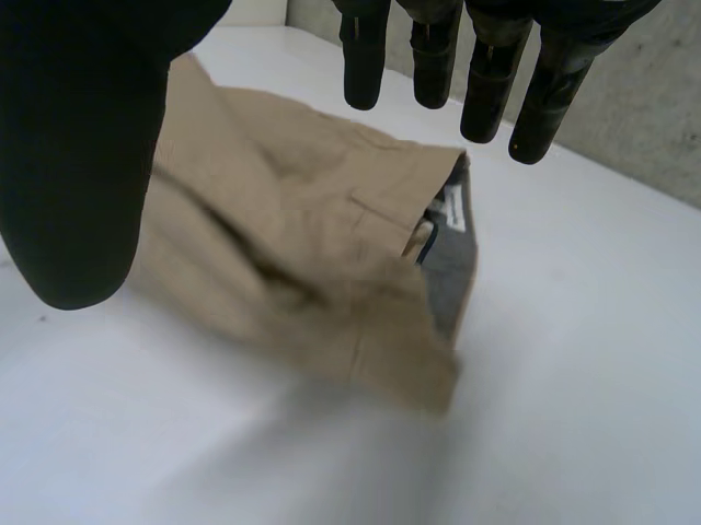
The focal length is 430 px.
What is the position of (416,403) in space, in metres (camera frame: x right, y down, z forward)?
(0.041, 0.084, 0.251)

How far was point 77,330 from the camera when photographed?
0.247 m

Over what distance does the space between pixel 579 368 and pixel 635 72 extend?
472 mm

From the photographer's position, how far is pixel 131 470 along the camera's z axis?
0.202m

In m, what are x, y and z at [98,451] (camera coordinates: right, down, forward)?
(-0.119, 0.092, 0.205)

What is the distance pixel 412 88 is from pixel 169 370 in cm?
64.9

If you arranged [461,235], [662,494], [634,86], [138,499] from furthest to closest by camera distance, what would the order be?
[634,86]
[461,235]
[662,494]
[138,499]

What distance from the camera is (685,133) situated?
1.802 ft

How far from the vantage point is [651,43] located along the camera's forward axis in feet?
1.773

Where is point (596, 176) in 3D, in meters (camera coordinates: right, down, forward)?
(0.339, -0.112, 0.582)

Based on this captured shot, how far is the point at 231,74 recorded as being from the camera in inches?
25.99

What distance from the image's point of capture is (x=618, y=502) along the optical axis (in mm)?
231

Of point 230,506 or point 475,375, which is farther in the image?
point 475,375

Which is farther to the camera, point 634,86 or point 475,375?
point 634,86

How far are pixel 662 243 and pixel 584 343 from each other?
9.41 inches

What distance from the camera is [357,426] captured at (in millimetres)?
235

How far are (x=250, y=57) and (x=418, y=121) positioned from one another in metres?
0.325

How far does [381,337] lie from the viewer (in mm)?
280

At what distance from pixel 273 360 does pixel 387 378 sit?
69mm

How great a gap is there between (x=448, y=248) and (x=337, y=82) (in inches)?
18.01

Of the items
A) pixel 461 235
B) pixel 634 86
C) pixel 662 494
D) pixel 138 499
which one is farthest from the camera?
pixel 634 86

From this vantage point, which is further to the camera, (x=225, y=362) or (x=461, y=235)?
(x=461, y=235)

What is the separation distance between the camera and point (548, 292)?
352 millimetres
